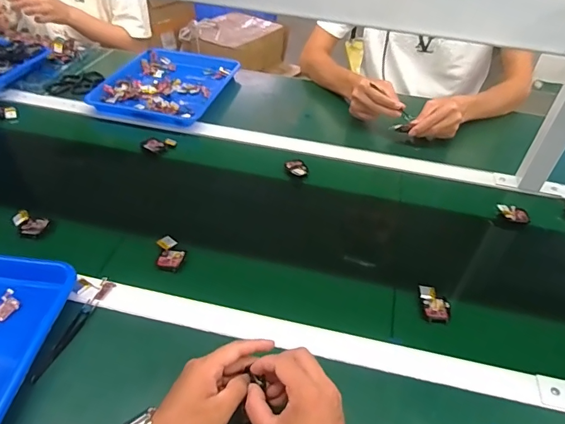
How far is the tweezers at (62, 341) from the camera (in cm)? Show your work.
Edges: (92, 303), (33, 384)
Physical span across the view ~ 12.1 cm
Apparent span = sqrt((92 - 33)**2 + (384 - 303)**2) = 100 px
Focal length ~ 430 px
Depth = focal length * physical span / apparent span = 430 * 12.1 / 100 = 52.0 cm
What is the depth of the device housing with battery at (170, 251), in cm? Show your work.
Edges: (169, 235), (169, 271)
Physical span across the view ~ 5.2 cm
Apparent span = 271 - 235 = 36 px
Depth = focal length * physical span / apparent span = 430 * 5.2 / 36 = 62.1 cm
